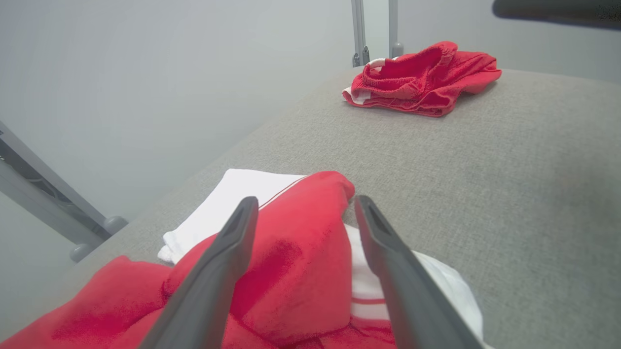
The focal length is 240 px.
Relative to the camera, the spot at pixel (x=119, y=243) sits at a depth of 0.259 metres.
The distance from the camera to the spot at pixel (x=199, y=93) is 0.550 metres.
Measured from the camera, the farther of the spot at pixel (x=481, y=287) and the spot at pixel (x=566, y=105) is the spot at pixel (x=566, y=105).
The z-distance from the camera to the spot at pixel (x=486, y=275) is 0.149 metres.
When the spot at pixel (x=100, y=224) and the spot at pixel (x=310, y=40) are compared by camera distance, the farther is the spot at pixel (x=310, y=40).
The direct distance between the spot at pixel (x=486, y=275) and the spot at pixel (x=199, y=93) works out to 0.595 metres.
